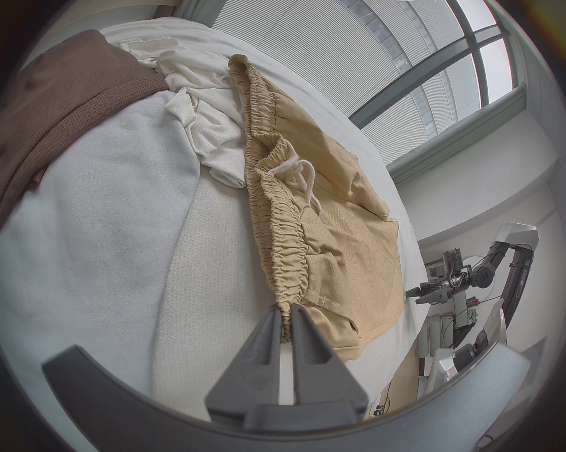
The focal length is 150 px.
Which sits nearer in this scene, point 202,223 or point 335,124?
point 202,223

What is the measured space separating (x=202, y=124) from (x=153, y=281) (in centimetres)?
13.5

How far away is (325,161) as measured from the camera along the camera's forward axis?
0.192 meters

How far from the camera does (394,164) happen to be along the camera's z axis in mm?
1418

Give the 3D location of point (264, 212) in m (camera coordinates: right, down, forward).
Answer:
(-0.014, -0.011, 0.115)

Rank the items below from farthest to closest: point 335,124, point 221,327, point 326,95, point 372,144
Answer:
point 372,144 → point 326,95 → point 335,124 → point 221,327

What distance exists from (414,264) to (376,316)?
1.714 feet

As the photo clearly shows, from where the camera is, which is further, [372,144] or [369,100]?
[372,144]

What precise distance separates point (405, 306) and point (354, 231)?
295 mm

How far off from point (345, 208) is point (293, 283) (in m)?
0.223

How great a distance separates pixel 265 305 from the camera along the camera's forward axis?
119mm

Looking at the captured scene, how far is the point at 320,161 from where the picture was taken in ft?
0.631

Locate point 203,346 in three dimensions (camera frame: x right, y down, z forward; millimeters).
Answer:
(-54, 82, 79)

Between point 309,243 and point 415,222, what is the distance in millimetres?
2100

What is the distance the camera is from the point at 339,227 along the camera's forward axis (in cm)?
22.8

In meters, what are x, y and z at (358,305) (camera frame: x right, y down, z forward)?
(0.109, 0.114, 0.192)

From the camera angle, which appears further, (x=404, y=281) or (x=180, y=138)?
(x=404, y=281)

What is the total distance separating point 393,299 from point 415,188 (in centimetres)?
197.9

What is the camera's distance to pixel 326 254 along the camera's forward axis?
117 millimetres

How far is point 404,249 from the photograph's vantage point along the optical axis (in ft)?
1.511

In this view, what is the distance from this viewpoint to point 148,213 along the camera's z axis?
0.084 meters

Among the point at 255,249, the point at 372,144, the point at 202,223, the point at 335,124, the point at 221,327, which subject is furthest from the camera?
the point at 372,144

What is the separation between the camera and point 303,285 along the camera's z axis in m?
0.093
